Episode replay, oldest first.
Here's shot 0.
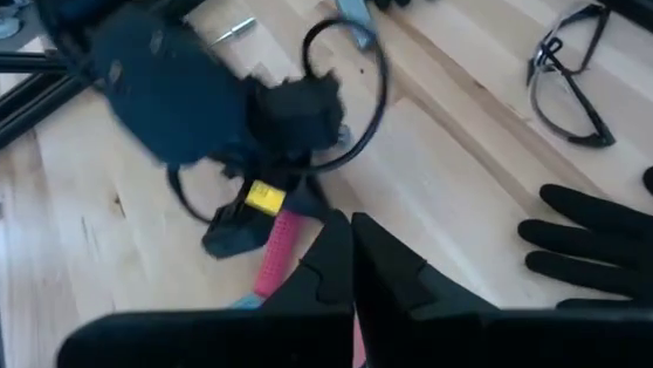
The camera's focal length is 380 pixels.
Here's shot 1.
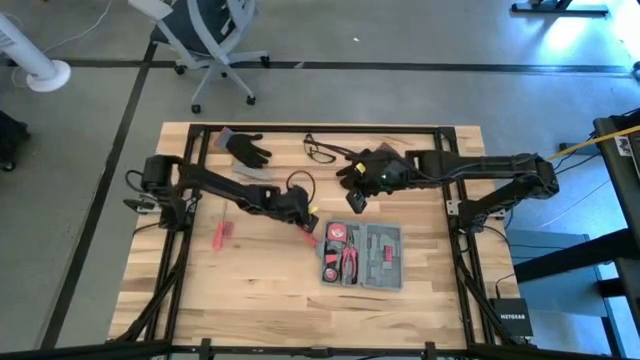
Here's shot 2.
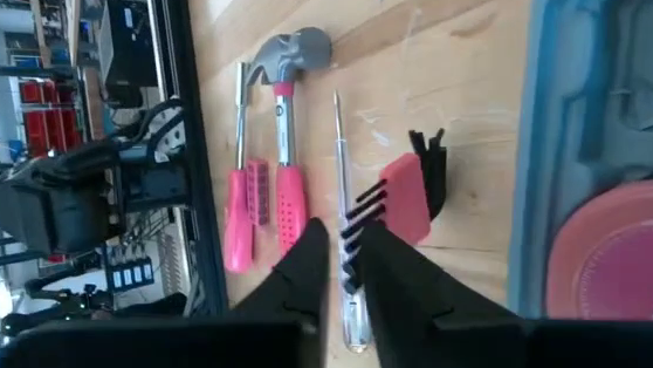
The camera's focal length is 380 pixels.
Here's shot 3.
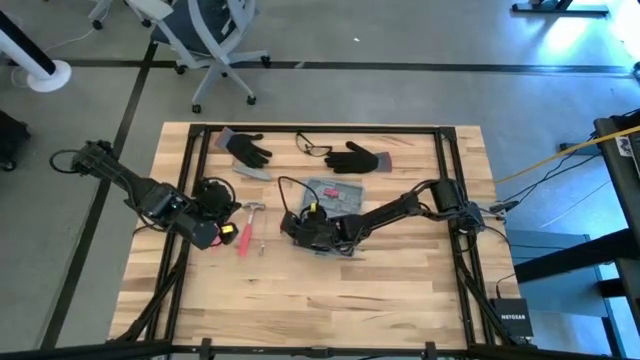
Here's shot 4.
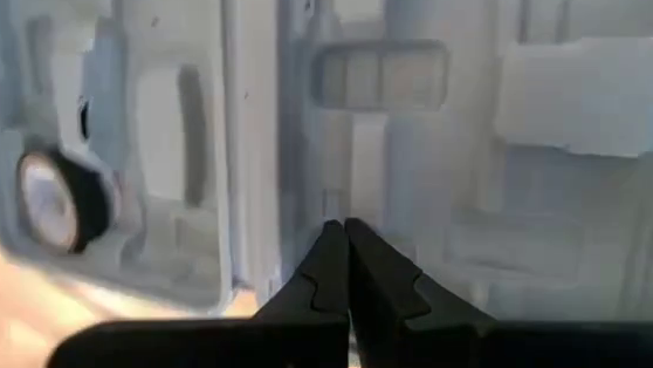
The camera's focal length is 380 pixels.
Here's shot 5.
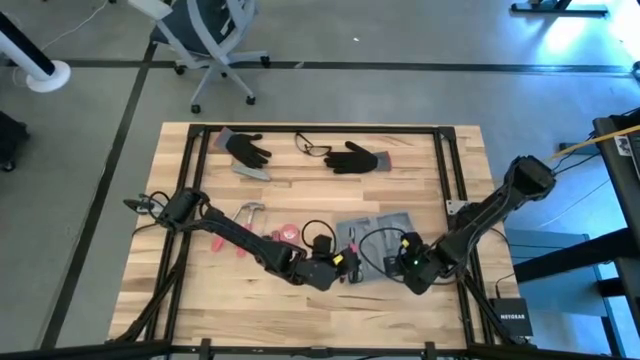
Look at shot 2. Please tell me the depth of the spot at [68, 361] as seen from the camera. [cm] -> Approximately 3.5 cm.
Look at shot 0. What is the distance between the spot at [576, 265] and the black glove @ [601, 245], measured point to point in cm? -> 2.4 cm or so.
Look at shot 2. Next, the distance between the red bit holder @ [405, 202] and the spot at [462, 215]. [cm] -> approx 3.7 cm
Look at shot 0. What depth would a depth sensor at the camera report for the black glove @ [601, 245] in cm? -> Around 29.2 cm.
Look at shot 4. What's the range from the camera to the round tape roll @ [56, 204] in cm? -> Looks like 13.9 cm.
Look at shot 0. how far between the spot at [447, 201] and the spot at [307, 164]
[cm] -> Straight line: 13.7 cm.
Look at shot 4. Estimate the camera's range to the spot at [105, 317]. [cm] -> That's 18.3 cm.
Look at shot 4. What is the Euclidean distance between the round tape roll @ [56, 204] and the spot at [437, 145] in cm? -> Looks like 13.7 cm.
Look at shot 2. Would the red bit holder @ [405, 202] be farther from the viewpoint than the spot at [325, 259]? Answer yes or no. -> Yes.
